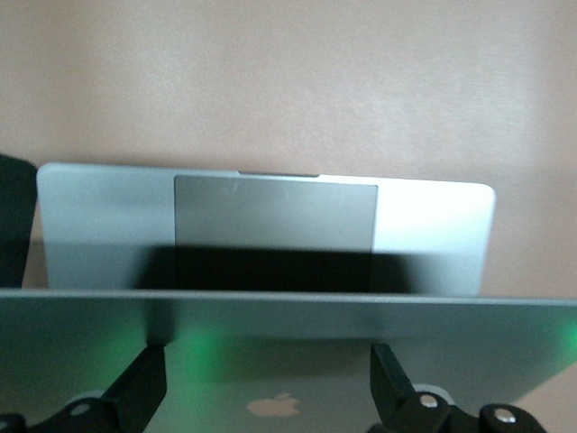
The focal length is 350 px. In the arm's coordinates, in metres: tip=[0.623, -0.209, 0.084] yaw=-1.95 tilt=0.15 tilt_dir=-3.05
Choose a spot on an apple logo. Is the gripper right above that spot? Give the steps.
Apple logo: pixel (273, 405)
Going straight down, the gripper lands at: (269, 352)
Error right in the image ~ 0.001 m
Error up in the image ~ -0.037 m
Image right, in the arm's axes = (cos(yaw), sin(yaw)) = (cos(-1.95), sin(-1.95)) = (-0.370, -0.929)
Image up, in the arm's axes = (-sin(yaw), cos(yaw)) = (0.929, -0.370)
Move = error right * image right + error up * image up = 0.001 * (-0.370, -0.929) + (-0.037) * (0.929, -0.370) = (-0.035, 0.013) m
Goal = tip + move = (0.623, -0.209) + (-0.035, 0.013) = (0.588, -0.196) m
Length of the move = sqrt((-0.035)**2 + 0.013**2) = 0.037 m
Lined up (within 0.02 m)? 0.037 >= 0.02, so no
